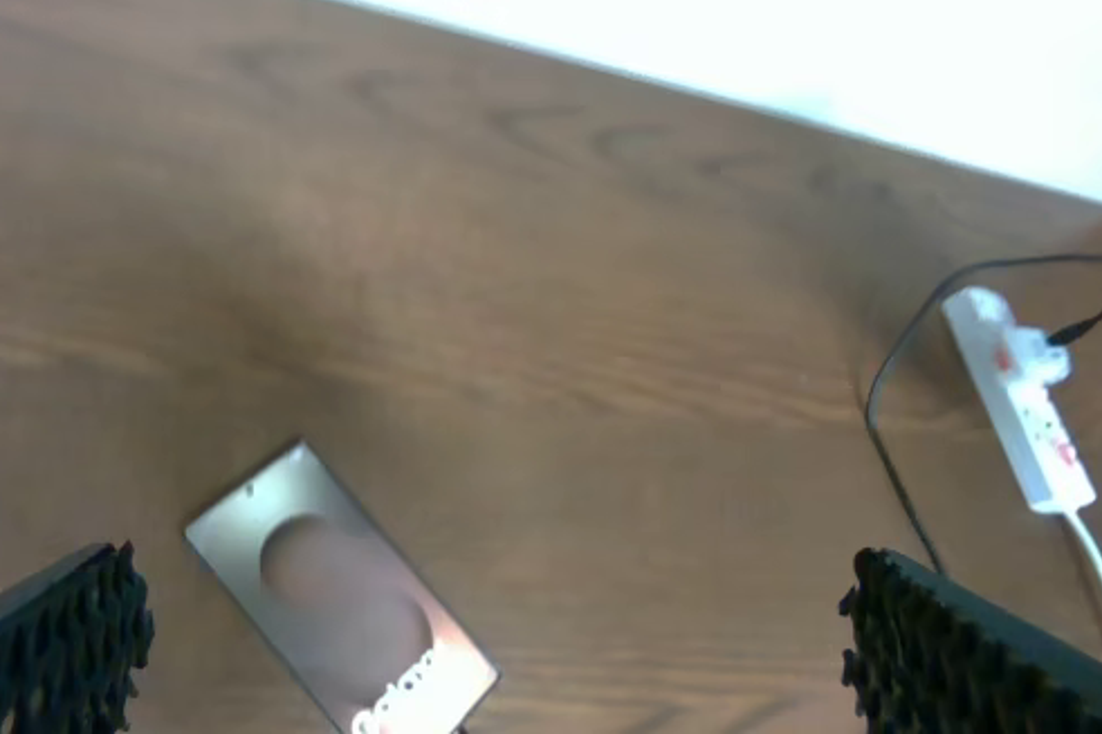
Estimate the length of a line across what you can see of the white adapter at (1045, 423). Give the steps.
True span ≈ 20.4 cm
Endpoints: (985, 288), (1082, 505)
Apparent span = √((1082 - 985)² + (505 - 288)²) = 238 px
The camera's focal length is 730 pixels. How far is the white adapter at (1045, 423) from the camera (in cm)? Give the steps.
Distance = focal length · true span / apparent span = 730 · 20.4 / 238 = 62.6 cm
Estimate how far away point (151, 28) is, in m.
0.50
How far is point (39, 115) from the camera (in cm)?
43.9
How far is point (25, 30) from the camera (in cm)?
46.5
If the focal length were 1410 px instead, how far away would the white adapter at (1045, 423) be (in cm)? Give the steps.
Distance = focal length · true span / apparent span = 1410 · 20.4 / 238 = 120.9 cm
